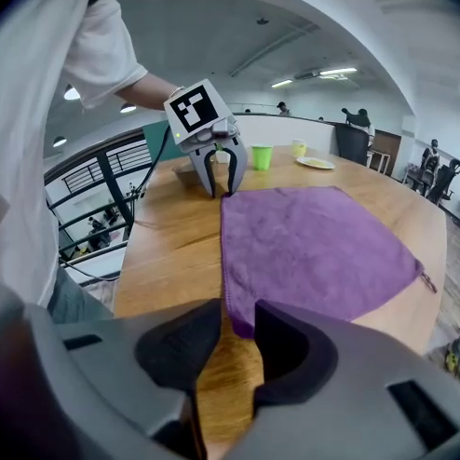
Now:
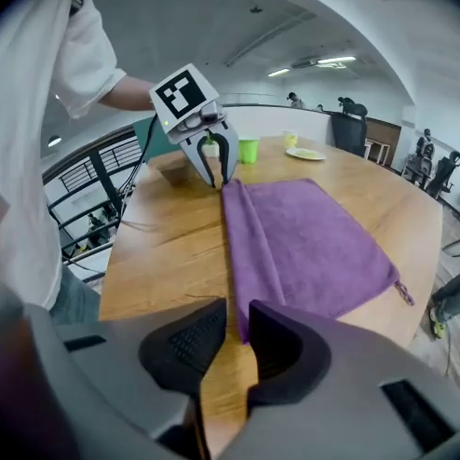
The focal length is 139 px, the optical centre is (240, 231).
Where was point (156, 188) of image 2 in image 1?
[171, 190]
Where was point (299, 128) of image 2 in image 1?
[306, 138]
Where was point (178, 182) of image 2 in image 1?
[191, 186]
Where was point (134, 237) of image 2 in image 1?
[150, 238]
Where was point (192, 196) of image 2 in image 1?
[209, 199]
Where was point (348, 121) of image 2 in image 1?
[351, 131]
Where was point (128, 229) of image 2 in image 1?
[143, 229]
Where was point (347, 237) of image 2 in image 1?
[366, 240]
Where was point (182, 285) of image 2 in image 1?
[211, 287]
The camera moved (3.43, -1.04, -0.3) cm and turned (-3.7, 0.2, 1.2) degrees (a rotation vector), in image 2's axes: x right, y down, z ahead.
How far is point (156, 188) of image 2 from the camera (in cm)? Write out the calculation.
In image 1: (171, 190)
Lens distortion: too large to triangulate
Depth ≈ 33.6 cm
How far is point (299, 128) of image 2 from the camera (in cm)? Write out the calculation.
In image 1: (306, 138)
Lens distortion: too large to triangulate
Depth ≈ 87.8 cm
